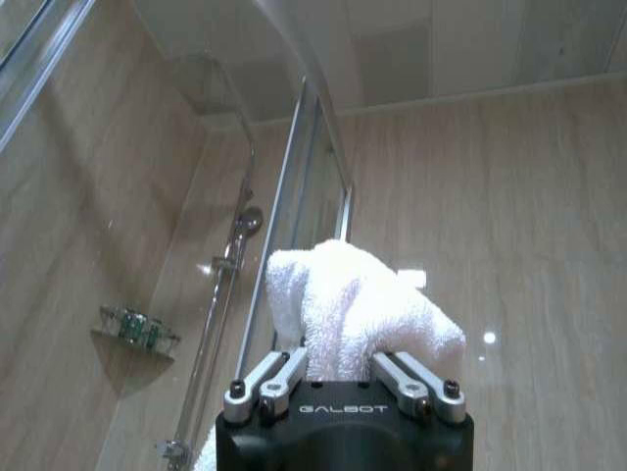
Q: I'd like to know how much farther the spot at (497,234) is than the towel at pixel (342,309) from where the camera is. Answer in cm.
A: 80 centimetres
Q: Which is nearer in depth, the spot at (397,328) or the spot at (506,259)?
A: the spot at (397,328)
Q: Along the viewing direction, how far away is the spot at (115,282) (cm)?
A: 119 centimetres
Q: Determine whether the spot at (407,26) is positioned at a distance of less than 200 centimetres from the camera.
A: yep
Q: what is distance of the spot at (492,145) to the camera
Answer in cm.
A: 112 centimetres
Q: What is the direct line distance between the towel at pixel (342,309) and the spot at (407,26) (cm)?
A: 115 centimetres
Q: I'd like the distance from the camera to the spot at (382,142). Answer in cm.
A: 127 centimetres
